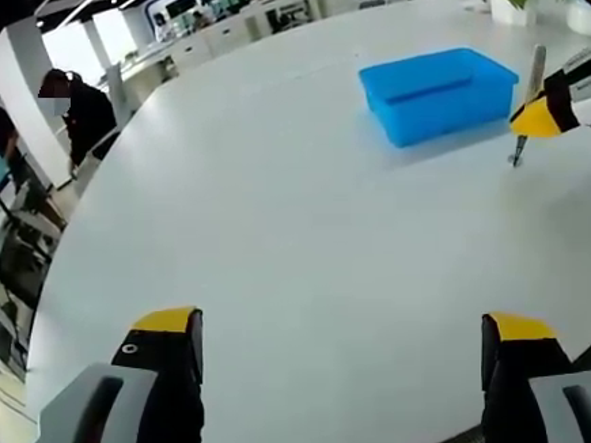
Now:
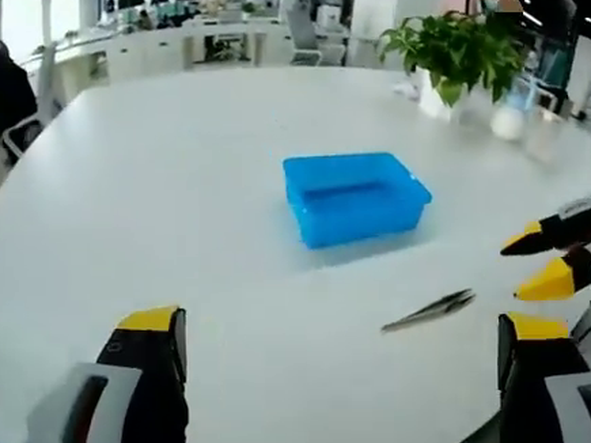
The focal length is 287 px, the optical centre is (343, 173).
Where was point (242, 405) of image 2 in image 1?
[323, 325]
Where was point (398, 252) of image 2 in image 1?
[495, 140]
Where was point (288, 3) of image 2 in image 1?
out of view
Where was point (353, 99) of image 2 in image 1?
[424, 22]
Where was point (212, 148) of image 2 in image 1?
[289, 88]
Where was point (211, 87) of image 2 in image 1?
[280, 45]
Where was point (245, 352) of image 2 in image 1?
[330, 262]
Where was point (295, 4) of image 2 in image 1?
out of view
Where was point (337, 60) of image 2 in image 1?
out of view
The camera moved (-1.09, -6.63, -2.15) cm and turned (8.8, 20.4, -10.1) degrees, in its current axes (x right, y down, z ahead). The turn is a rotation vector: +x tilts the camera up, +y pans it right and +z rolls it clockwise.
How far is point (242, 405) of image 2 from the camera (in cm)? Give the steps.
Same point in image 1: (323, 325)
Lens distortion: too large to triangulate
Depth by eye ≈ 16.5 cm
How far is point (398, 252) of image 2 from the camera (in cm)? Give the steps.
Same point in image 1: (495, 140)
Lens distortion: too large to triangulate
Depth by eye ≈ 34.2 cm
